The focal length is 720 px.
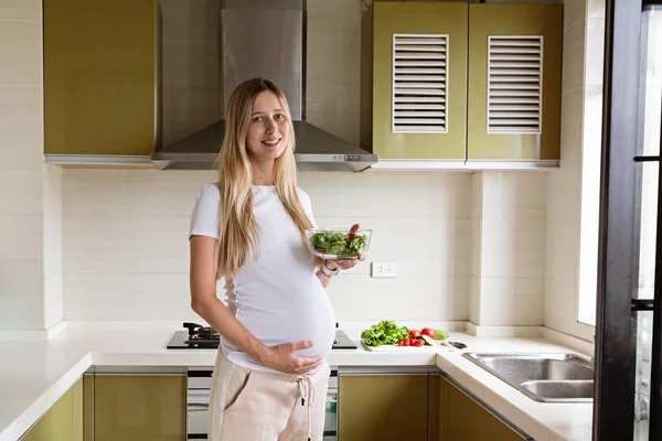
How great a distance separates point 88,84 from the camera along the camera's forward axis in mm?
3021

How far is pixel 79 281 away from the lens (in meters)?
3.39

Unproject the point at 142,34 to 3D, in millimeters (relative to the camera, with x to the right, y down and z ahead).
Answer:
(-791, -781, 3045)

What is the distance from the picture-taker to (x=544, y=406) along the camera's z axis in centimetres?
214

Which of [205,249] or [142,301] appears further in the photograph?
[142,301]

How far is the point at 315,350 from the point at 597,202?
1580mm

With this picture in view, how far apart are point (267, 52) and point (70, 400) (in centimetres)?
160

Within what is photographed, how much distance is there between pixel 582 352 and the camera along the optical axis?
9.77 feet

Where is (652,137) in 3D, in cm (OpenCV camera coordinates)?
(72, -19, 163)

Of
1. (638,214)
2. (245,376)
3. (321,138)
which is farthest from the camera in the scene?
(321,138)

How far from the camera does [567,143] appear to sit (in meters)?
3.13

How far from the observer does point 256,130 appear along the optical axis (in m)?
1.99

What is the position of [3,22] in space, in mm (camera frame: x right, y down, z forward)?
(-1362, -824, 3016)

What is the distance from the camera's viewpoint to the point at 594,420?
168cm

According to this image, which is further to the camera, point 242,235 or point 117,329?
point 117,329

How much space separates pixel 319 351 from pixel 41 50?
1880mm

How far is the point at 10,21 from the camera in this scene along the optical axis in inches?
119

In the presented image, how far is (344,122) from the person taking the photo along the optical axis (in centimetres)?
345

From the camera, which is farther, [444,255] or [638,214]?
[444,255]

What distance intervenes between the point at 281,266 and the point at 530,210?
1.77m

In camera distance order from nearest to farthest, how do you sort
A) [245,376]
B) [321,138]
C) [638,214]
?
[638,214]
[245,376]
[321,138]

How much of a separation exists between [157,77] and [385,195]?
3.90ft

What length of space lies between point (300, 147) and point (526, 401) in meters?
1.41
